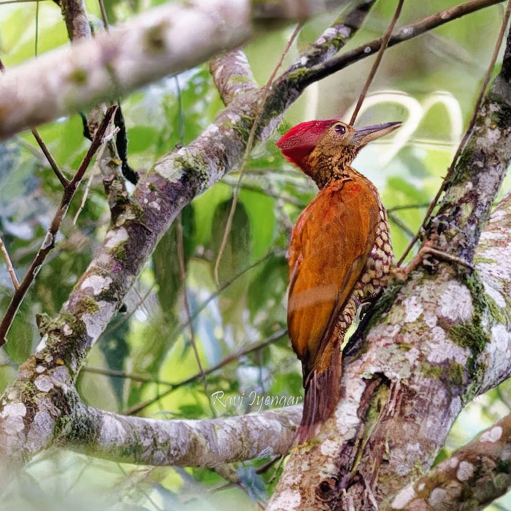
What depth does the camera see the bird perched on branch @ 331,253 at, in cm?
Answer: 70.4 cm
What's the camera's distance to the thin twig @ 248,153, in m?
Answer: 0.705 m
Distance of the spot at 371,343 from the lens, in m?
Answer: 0.628 m
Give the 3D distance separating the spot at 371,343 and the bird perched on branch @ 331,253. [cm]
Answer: 9.6 cm
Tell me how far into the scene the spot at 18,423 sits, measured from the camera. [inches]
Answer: 24.5 in
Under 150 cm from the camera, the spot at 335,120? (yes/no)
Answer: yes
